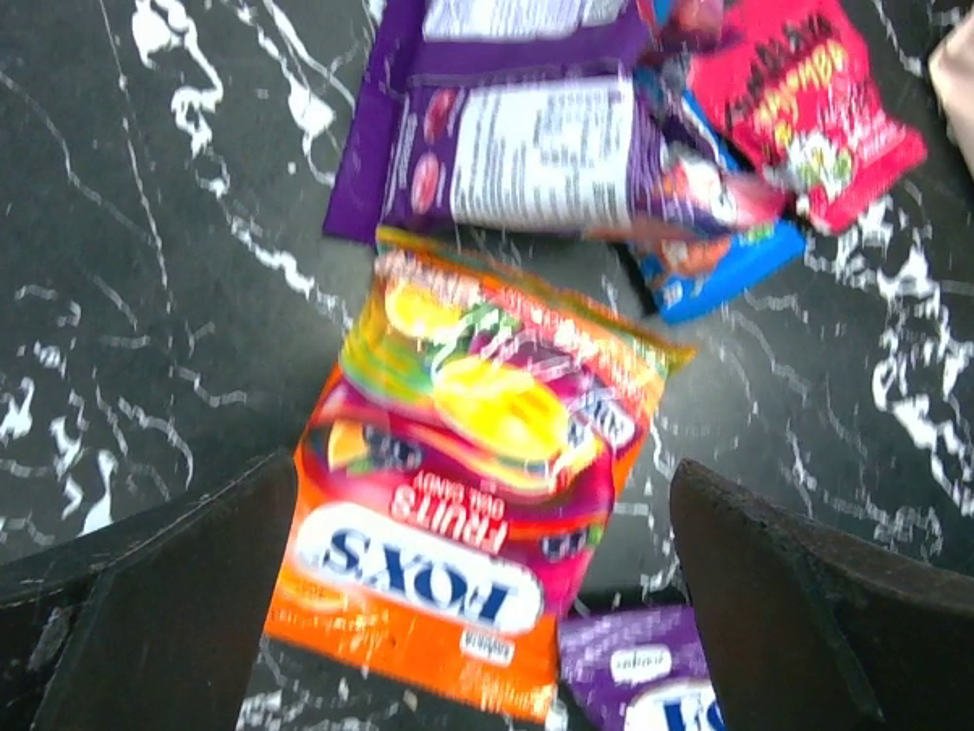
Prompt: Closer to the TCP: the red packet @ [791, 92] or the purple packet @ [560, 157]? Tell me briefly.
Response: Pretty sure it's the purple packet.

